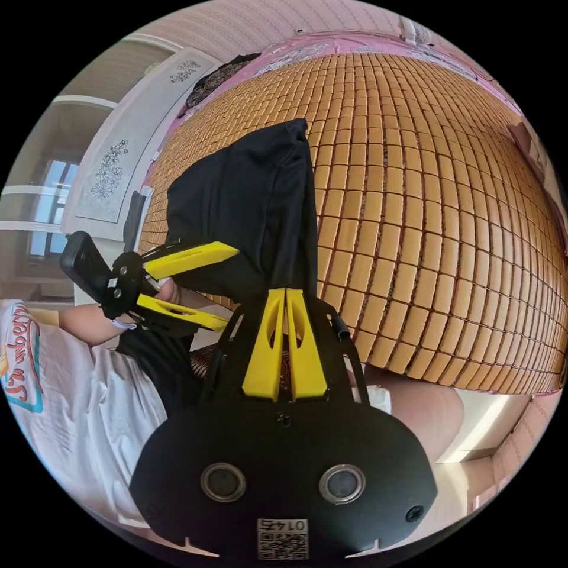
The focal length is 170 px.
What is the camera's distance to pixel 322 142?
0.185 m

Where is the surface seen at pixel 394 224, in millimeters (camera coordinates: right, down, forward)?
(120, -69, 148)

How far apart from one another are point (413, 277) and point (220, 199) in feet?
0.874

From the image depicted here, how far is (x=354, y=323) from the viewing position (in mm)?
169

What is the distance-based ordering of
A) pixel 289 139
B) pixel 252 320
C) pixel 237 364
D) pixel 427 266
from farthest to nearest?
1. pixel 289 139
2. pixel 427 266
3. pixel 252 320
4. pixel 237 364

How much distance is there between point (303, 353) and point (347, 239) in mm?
148

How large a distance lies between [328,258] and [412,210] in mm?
114

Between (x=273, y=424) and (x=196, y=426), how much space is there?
2.6 cm

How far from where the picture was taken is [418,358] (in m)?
0.135

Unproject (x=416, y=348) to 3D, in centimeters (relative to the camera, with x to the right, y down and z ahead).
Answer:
(14.0, 6.3, 13.6)

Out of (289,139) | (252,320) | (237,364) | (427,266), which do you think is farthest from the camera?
(289,139)

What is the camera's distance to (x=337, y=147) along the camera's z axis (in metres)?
0.175

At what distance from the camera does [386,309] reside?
15.4cm

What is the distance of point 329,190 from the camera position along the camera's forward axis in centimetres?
18.5

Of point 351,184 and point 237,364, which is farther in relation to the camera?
point 351,184

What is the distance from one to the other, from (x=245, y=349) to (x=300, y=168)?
0.691 ft

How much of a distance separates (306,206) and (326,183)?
5.2 cm

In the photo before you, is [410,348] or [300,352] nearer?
[300,352]

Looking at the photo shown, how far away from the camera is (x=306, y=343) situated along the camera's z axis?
0.076 metres

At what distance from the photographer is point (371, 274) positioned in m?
0.162

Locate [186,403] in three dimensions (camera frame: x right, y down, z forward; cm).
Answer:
(-18.2, 21.3, 23.1)

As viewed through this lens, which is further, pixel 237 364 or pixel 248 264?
pixel 248 264

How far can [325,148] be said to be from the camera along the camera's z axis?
184 millimetres
